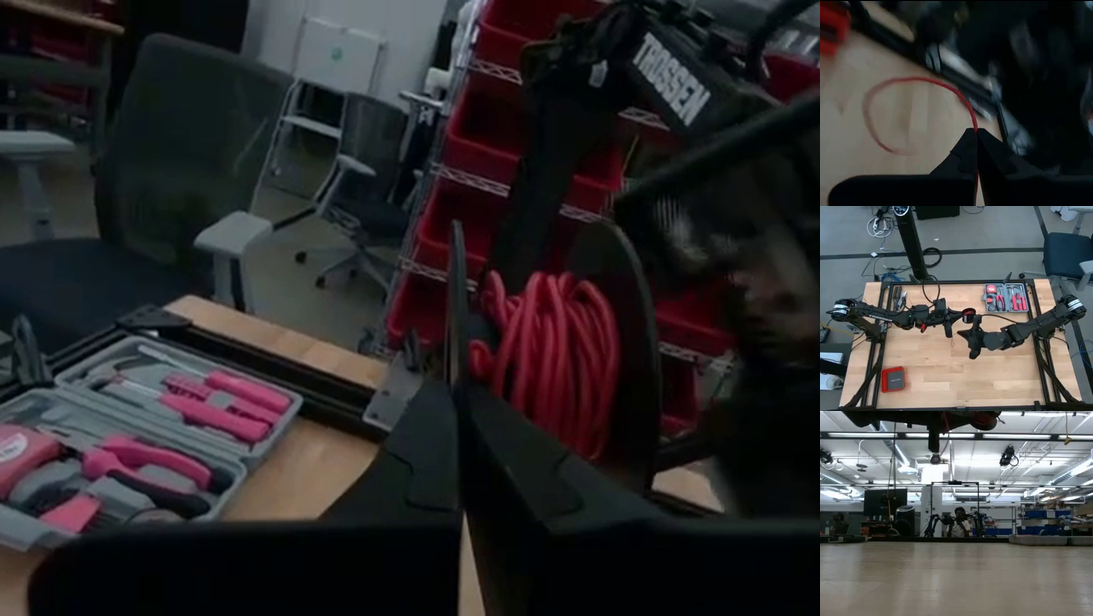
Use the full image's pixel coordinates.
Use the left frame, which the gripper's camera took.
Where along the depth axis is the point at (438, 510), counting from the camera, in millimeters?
60 millimeters.
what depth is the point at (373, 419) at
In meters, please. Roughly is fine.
0.59 meters.
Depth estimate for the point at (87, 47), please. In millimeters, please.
3347 millimeters.
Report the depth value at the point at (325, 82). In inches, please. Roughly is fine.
177 inches.
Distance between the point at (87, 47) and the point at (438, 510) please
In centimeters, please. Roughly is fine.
415 centimeters.
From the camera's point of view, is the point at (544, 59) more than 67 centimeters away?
No.
